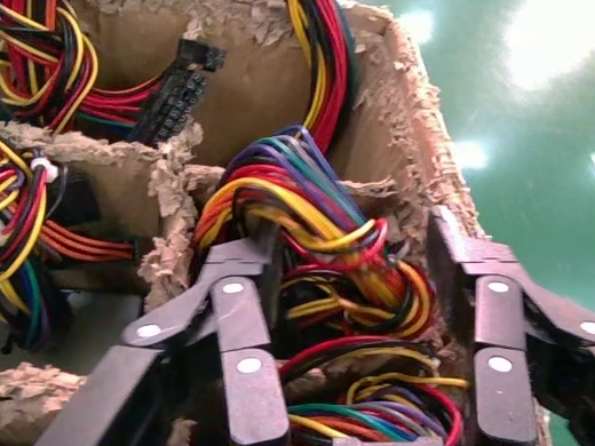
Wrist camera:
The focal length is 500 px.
- the point at (17, 111) camera depth: 203 mm
- the point at (538, 113) camera depth: 2079 mm
- the point at (174, 145) camera depth: 186 mm
- the point at (402, 271) camera depth: 169 mm
- the point at (56, 184) camera depth: 171 mm
- the point at (157, 277) camera depth: 162 mm
